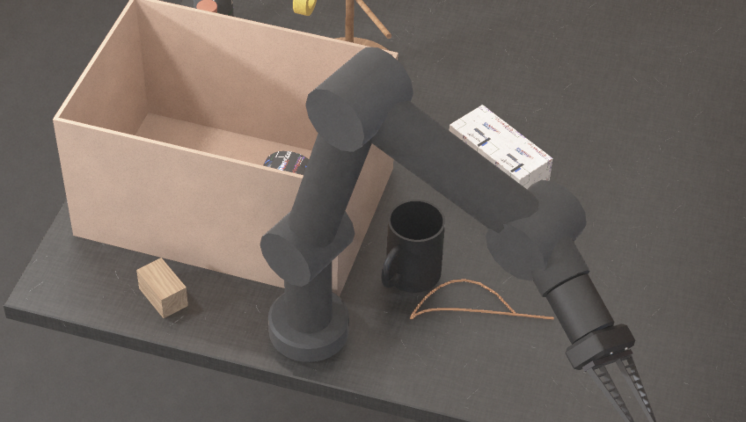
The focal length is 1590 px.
### please estimate depth for the mug located at (409, 255)
A. 146 centimeters B. 206 centimeters
B

### Relative to the camera, is the point at (215, 214) farther off than the point at (124, 403)?
A. Yes B. No
B

### If you measured from the camera, would the point at (230, 3) or the block located at (162, 287) be closer?
A. the block located at (162, 287) B. the point at (230, 3)
A

### What depth would a depth sensor at the camera report for the point at (427, 267)?
A. 118 centimeters B. 366 centimeters C. 67 centimeters D. 208 centimeters
D

